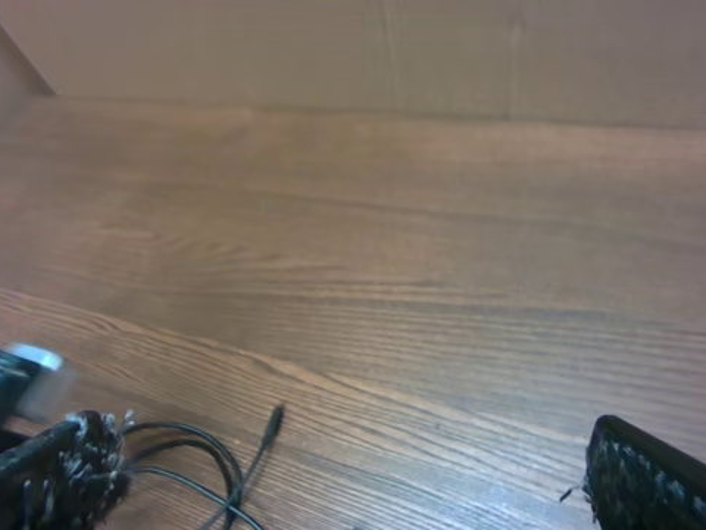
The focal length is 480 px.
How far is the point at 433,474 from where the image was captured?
38.6 cm

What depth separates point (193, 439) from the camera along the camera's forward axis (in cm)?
44.6

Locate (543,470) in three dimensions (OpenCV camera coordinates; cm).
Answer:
(14.9, 16.1, 37.1)

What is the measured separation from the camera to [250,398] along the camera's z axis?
0.458m

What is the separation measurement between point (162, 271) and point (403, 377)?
323mm

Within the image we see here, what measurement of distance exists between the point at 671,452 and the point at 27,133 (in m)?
1.015

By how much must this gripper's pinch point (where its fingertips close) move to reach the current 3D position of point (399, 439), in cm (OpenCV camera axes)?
(3.9, 11.5, 31.3)

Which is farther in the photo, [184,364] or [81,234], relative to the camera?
[81,234]

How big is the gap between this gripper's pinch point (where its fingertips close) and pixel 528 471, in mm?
335

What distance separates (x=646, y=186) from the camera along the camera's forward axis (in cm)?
50.1

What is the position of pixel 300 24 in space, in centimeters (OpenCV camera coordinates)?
(-6.5, -30.2, 59.5)

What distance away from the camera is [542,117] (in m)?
0.586

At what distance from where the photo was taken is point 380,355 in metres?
0.455

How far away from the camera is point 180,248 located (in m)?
0.593

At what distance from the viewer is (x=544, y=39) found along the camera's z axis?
1.671 ft

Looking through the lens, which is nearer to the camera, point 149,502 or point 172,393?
point 149,502

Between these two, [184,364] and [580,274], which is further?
[184,364]

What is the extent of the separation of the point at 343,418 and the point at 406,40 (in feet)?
1.424

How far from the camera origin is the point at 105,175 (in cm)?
71.1

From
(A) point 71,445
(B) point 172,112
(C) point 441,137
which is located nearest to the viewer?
(A) point 71,445

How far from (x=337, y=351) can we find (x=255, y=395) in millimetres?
89

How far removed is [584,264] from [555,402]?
0.478 ft

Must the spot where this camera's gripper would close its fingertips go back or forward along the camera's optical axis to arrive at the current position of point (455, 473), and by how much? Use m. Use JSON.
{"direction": "forward", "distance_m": 0.289}

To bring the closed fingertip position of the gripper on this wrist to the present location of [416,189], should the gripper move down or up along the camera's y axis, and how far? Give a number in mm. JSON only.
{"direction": "up", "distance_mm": 124}

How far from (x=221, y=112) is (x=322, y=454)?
0.549m

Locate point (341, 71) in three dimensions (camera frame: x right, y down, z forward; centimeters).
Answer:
(-1.4, -25.7, 63.1)

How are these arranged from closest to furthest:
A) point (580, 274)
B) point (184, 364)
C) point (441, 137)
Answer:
point (580, 274), point (184, 364), point (441, 137)
